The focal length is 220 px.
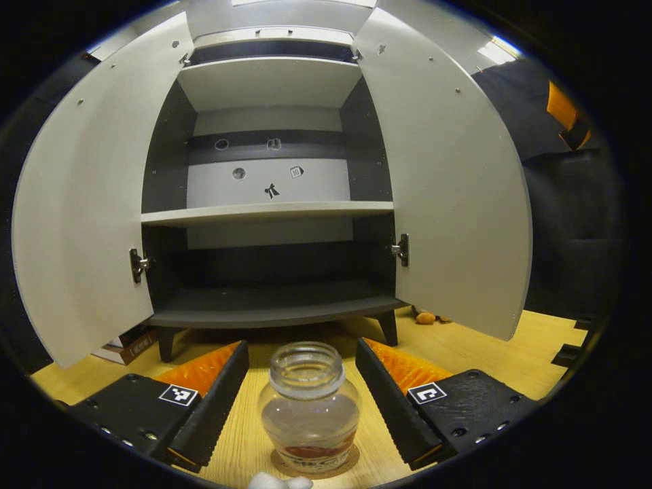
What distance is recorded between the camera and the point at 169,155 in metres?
0.372

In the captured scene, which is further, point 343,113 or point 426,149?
point 343,113

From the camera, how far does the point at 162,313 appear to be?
11.91 inches

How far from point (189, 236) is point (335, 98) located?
64.4 centimetres

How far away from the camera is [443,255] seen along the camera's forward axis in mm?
277

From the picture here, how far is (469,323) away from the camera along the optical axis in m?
0.224

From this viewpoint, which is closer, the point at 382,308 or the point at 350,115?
the point at 382,308

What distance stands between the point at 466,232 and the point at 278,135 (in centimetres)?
58.4

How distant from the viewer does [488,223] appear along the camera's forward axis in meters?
0.198

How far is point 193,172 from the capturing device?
520 millimetres

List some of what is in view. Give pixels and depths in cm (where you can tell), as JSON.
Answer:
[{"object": "clear glass bottle", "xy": [310, 407]}, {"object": "round brown coaster", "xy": [278, 463]}, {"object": "cabinet", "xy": [269, 212], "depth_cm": 32.3}]

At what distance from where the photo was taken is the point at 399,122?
0.318 metres

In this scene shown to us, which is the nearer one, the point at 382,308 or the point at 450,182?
the point at 450,182

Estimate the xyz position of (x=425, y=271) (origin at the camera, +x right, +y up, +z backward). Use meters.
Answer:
(0.156, -0.046, -0.316)

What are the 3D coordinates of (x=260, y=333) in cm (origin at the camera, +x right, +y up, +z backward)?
(-16.0, -25.2, -49.2)

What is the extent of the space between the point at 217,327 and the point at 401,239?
0.357m

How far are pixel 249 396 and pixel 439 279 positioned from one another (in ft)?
1.217

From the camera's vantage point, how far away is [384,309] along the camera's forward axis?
372mm
